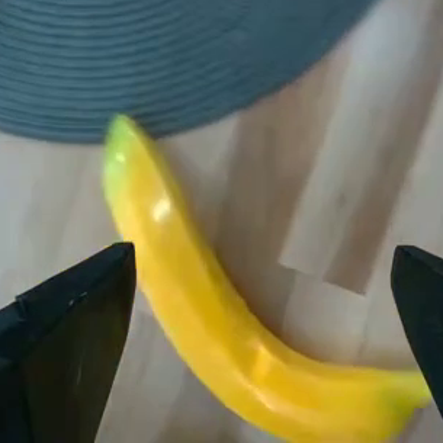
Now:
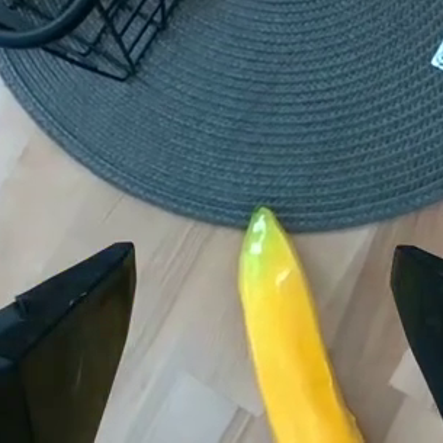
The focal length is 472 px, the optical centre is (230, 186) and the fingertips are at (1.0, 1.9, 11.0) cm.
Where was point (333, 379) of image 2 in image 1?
[224, 278]
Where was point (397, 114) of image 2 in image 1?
out of view
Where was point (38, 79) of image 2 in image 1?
out of view
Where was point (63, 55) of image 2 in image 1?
out of view
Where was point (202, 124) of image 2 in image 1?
[58, 49]
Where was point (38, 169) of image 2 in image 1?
out of view
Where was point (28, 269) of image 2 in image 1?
out of view
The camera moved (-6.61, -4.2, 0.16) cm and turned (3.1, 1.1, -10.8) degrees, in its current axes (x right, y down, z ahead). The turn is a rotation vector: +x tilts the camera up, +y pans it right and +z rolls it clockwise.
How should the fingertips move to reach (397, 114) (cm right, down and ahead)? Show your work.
Match in image 1: out of view, so can't triangulate
Depth: about 23.4 cm
Right of the camera = (x - centre x) * depth / focal length = (397 - 230) * 23.4 / 472 = 8.3 cm
Down from the camera = (y - centre y) * depth / focal length = (114 - 186) * 23.4 / 472 = -3.6 cm
From the fingertips = (right, down, depth) - fingertips = (8.3, -3.6, 23.4) - (1.0, 1.9, 11.0) = (7.3, -5.5, 12.4) cm
Between the fingers? no
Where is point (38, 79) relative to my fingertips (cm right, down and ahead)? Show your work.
Match in image 1: out of view, so can't triangulate
Depth: about 25.3 cm
Right of the camera = (x - centre x) * depth / focal length = (38 - 230) * 25.3 / 472 = -10.3 cm
Down from the camera = (y - centre y) * depth / focal length = (79 - 186) * 25.3 / 472 = -5.7 cm
From the fingertips = (right, down, depth) - fingertips = (-10.3, -5.7, 25.3) - (1.0, 1.9, 11.0) = (-11.3, -7.6, 14.3) cm
Between the fingers? no
